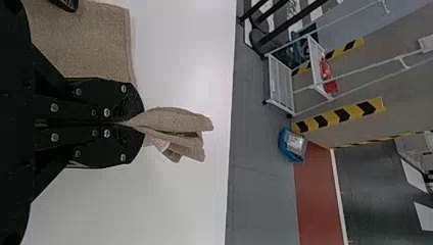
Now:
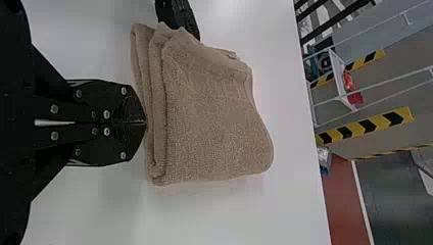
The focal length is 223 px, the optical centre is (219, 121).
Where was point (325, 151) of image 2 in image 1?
[300, 140]
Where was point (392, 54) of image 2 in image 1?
[370, 43]
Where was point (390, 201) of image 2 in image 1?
[367, 189]
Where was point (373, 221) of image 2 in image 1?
[347, 208]
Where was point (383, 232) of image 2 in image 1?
[356, 218]
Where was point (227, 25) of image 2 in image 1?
out of view
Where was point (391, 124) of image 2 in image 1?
[364, 113]
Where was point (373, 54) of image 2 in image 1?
[353, 42]
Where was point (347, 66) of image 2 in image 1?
[328, 54]
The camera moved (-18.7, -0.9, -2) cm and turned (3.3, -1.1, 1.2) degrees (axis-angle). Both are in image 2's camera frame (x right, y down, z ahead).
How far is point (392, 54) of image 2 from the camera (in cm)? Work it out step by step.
In image 1: (370, 43)
Lens distortion: small
Without the rotation = (370, 43) rotated by (-3.3, 1.1, -1.2) degrees = (372, 53)
Disparity in x = 372 - 392 = -20 px
Pixels from centre = 372 - 219 = 153 px
Depth = (focal length * move right - pixels from centre * move ahead) / disparity = (223 * (-18.7) - 153 * (-2)) / (-20) = (-4170.1 - (-306)) / (-20) = -3864.1 / (-20) = 193.2 cm
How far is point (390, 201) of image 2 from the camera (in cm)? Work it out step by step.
In image 1: (367, 189)
Lens distortion: small
Without the rotation = (367, 189) rotated by (-3.3, 1.1, -1.2) degrees = (378, 201)
Disparity in x = 378 - 390 = -12 px
Pixels from centre = 378 - 219 = 159 px
Depth = (focal length * move right - pixels from centre * move ahead) / disparity = (223 * (-18.7) - 159 * (-2)) / (-12) = (-4170.1 - (-318)) / (-12) = -3852.1 / (-12) = 321.0 cm
